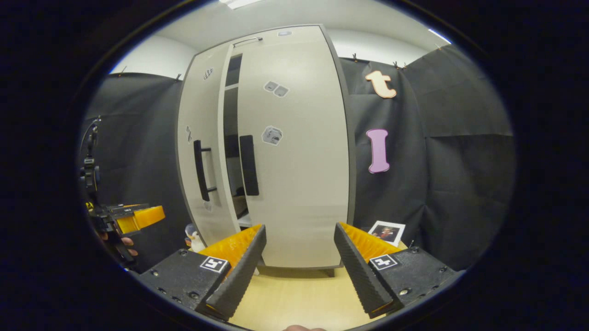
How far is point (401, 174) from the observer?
0.775 m

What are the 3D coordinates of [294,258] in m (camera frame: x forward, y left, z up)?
(0.381, 0.006, -0.315)

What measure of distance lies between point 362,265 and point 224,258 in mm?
92

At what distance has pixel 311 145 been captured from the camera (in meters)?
0.310

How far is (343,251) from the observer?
0.106 m

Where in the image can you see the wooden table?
(294, 299)

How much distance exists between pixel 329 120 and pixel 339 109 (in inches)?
1.53

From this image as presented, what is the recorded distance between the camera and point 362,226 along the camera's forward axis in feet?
3.025

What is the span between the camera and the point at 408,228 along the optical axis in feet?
2.605

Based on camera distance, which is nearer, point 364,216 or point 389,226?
point 389,226

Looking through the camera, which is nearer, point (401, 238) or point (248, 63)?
point (248, 63)

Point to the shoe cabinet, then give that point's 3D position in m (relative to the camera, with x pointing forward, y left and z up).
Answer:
(276, 151), at (0.321, 0.045, 0.043)

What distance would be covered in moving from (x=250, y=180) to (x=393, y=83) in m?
1.071

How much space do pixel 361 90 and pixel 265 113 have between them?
791 millimetres

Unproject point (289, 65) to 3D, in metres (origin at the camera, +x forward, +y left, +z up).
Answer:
(0.276, 0.017, 0.292)

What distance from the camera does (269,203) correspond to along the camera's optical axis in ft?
1.140

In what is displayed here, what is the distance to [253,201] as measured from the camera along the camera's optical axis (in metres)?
0.352

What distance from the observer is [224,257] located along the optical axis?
77 mm

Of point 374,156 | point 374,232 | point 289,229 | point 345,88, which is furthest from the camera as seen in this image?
point 374,156
